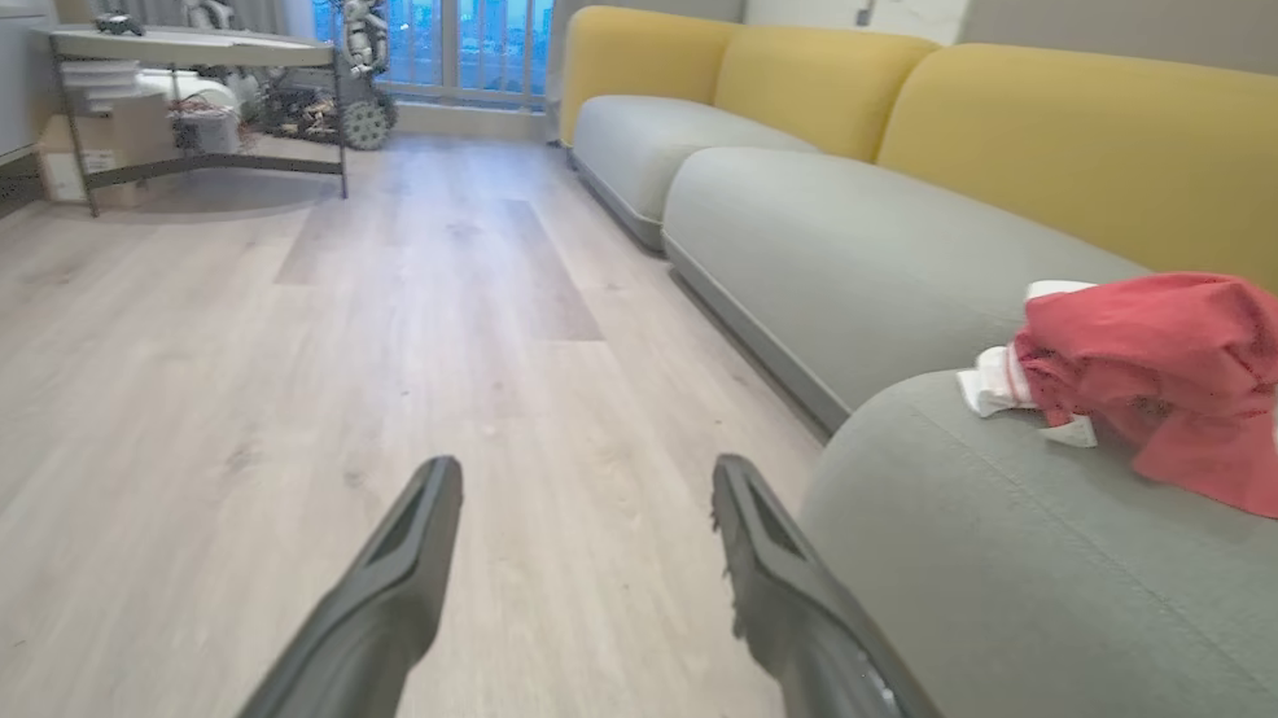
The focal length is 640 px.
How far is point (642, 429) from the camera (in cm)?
109.3
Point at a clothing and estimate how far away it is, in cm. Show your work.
Location: (1180, 373)
Edge pixels: (1163, 482), (1233, 276)
Size in the image = √((1233 - 1163)² + (482 - 276)²) = 218 px
True size ≈ 14.6 cm
Depth = focal length × true size / size in the image = 640 × 14.6 / 218 = 42.9 cm
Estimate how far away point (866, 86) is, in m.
1.780
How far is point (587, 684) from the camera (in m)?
0.660
